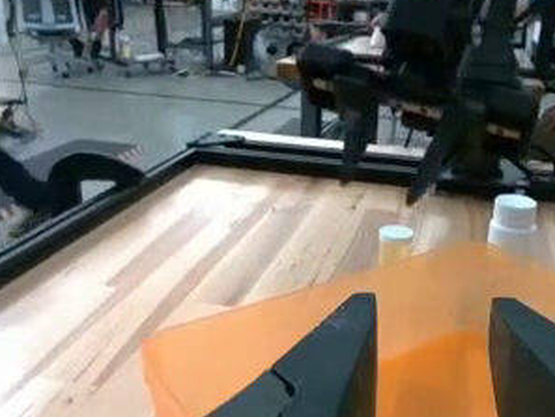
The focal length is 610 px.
Relative to the camera, point (428, 352) sits at a depth of 42 cm.
The distance between the camera and point (552, 186) comes out to 70 cm.
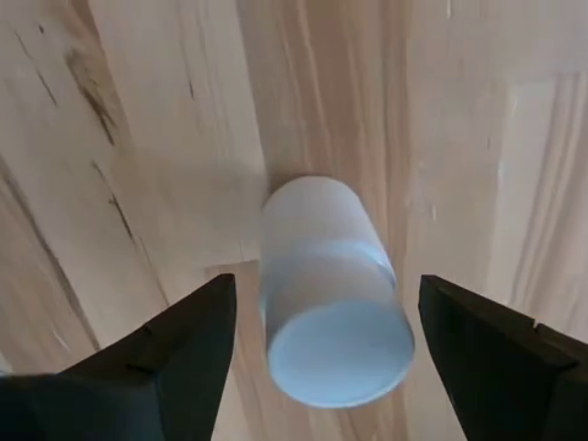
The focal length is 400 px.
Relative to the camera, point (582, 137) sits at a depth of 14 cm.
The distance between the camera and point (192, 77) comes out to 13 cm.
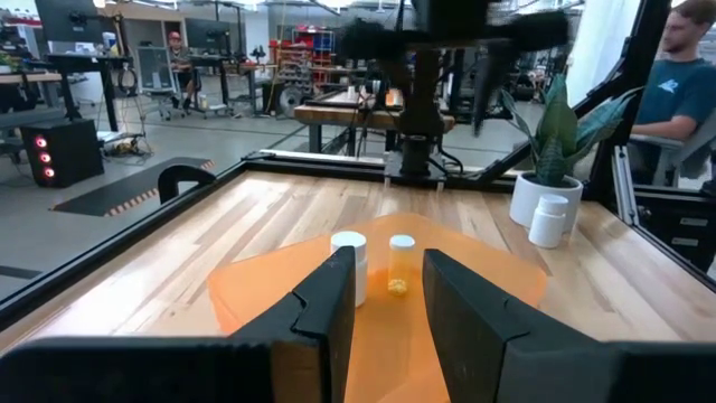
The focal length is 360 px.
Relative to the camera, point (518, 50) sits at a depth of 30 cm.
The distance between the camera and point (29, 28) comes out to 336 cm.
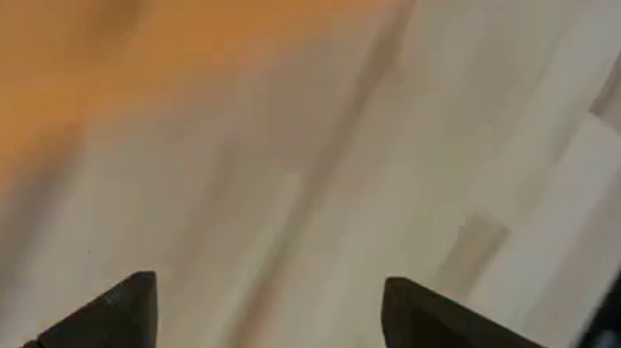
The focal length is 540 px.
Relative to the camera, point (449, 156) sits at a depth of 27 cm.
The distance between the camera and point (482, 332) comes out to 8 cm.
